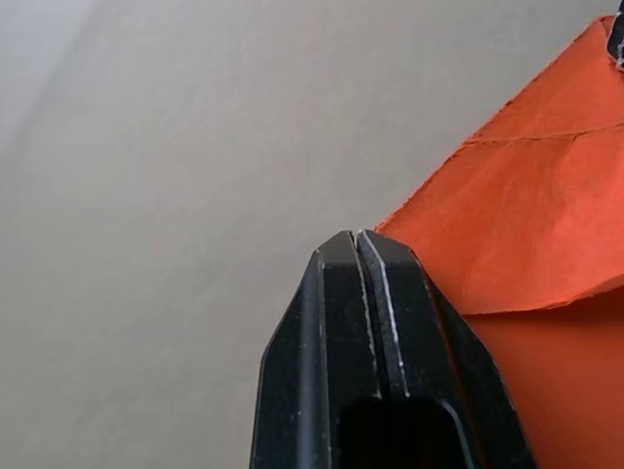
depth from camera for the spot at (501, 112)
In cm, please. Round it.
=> 11 cm.
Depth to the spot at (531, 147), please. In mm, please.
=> 104 mm.
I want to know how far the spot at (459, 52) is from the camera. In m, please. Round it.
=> 0.12 m.
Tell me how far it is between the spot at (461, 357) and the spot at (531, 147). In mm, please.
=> 58 mm.
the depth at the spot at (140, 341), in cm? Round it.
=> 10 cm.
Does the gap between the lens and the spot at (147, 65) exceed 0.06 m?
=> Yes.
